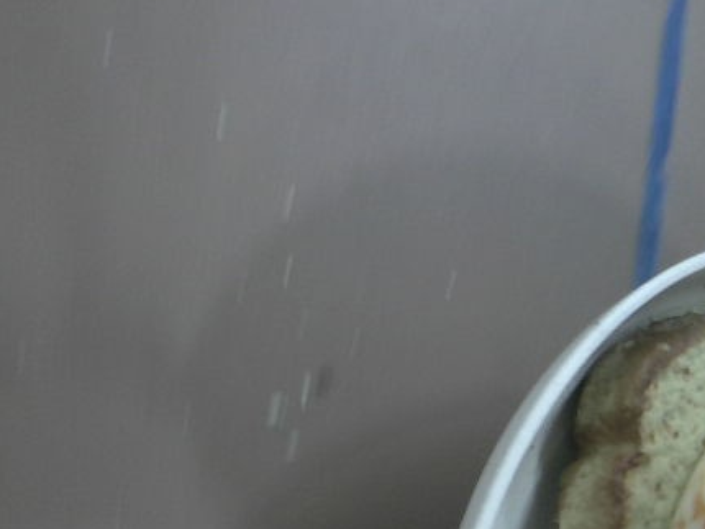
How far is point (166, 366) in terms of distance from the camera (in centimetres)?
19.2

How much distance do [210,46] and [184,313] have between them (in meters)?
0.070

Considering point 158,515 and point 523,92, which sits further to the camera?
point 523,92

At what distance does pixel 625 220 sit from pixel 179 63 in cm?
14.2

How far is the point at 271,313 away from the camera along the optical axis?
201 mm

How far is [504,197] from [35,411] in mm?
140

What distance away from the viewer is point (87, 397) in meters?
0.185

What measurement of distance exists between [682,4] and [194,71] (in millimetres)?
165

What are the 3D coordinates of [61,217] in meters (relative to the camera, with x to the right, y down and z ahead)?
(-0.070, -0.011, 0.187)

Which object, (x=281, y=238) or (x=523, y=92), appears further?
(x=523, y=92)

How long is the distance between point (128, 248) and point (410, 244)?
7.6 centimetres

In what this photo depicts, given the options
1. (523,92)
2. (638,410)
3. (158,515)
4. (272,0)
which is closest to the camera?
(638,410)

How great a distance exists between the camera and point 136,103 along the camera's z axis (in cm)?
19.6

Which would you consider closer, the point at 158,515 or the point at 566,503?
the point at 566,503

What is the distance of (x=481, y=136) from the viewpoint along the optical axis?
22.7cm

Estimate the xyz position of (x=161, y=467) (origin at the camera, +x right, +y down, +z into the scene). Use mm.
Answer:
(-47, 51, 189)

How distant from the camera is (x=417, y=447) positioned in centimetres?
21.1

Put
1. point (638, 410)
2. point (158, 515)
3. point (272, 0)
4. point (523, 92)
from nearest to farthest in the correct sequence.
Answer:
point (638, 410) < point (158, 515) < point (272, 0) < point (523, 92)

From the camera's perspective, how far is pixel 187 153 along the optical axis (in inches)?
7.82

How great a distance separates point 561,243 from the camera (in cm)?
23.3

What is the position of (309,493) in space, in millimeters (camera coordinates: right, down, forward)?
(-12, 61, 200)

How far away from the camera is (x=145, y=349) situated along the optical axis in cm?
19.0

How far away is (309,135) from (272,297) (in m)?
0.045
